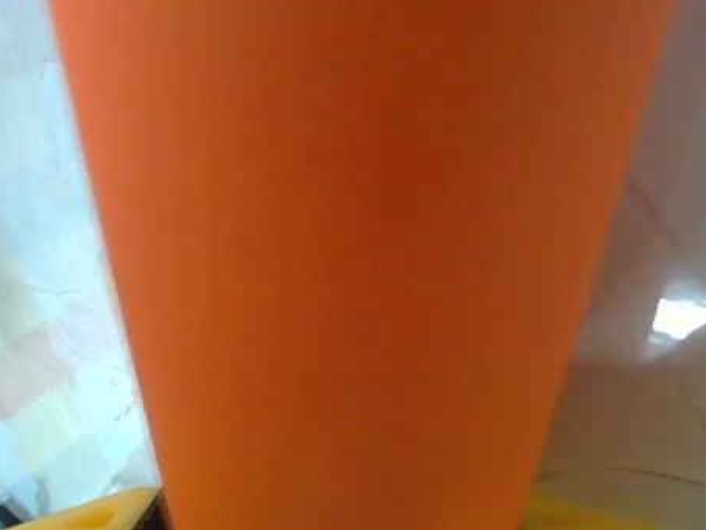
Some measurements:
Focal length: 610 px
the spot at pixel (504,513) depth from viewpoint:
2.7in.
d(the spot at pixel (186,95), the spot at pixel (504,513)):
2.2in.
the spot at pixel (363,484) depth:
2.4in.
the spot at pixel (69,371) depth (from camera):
8.0in.
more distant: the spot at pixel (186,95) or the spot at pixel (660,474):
The spot at pixel (660,474).
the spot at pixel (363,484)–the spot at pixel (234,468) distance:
0.5in.
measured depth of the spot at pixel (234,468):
2.5in.
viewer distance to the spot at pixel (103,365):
7.1in.
